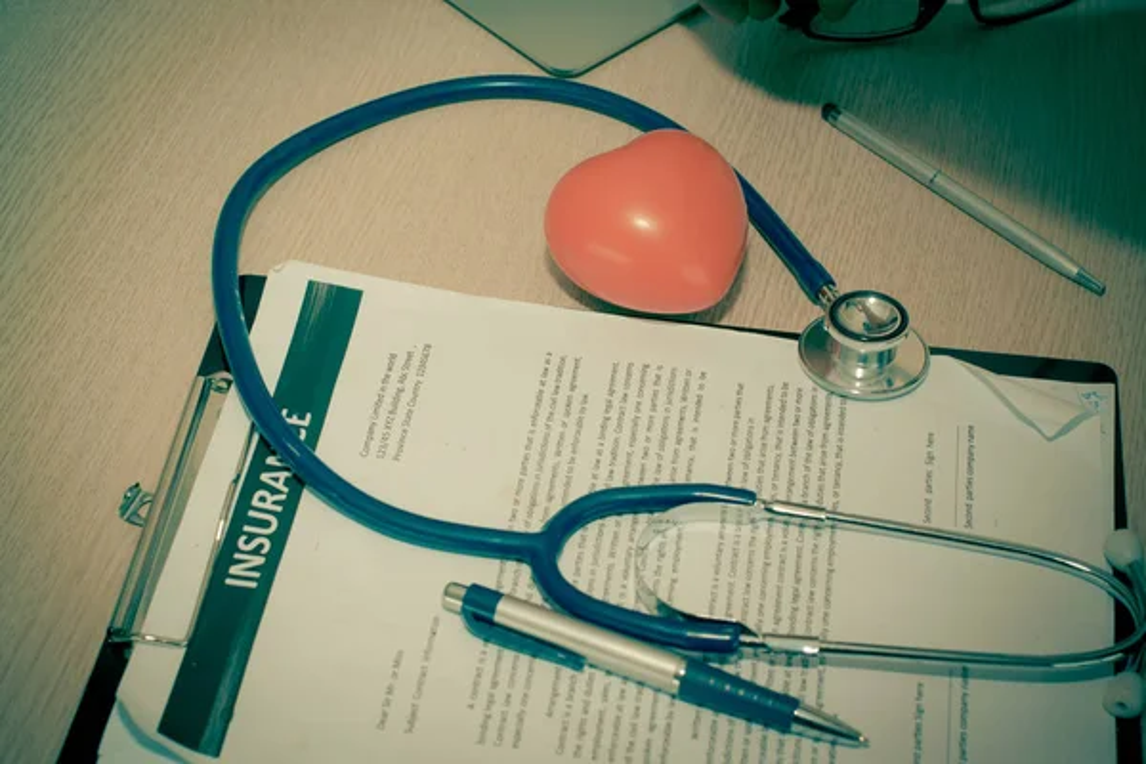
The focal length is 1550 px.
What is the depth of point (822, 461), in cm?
51.2
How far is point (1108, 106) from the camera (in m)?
0.585
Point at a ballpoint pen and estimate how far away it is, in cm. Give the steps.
Position in the image: (636, 663)
Edge pixels: (442, 594), (866, 740)
Size in pixels = sqrt((866 - 442)^2 + (740 - 594)^2) = 448 px
Physical size ≈ 13.6 cm
Depth = focal length * physical size / size in pixels = 1550 * 13.6 / 448 = 47.1 cm
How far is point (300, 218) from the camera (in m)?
0.564
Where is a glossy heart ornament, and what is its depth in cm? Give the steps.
Position in the image: (650, 224)
Edge pixels: (545, 226), (747, 222)
Size in pixels = sqrt((747 - 545)^2 + (226 - 222)^2) = 202 px
Physical size ≈ 6.7 cm
Depth = focal length * physical size / size in pixels = 1550 * 6.7 / 202 = 51.4 cm
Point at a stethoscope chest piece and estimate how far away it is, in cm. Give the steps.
Position in the image: (864, 348)
Edge pixels: (801, 335), (929, 363)
Size in pixels = sqrt((929 - 801)^2 + (363 - 335)^2) = 131 px
Physical size ≈ 4.4 cm
Depth = focal length * physical size / size in pixels = 1550 * 4.4 / 131 = 52.1 cm
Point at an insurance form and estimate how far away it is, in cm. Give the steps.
Position in the image: (560, 440)
Edge pixels: (178, 539), (1095, 547)
Size in pixels = sqrt((1095 - 178)^2 + (547 - 539)^2) = 917 px
Physical size ≈ 29.6 cm
Depth = focal length * physical size / size in pixels = 1550 * 29.6 / 917 = 50.0 cm
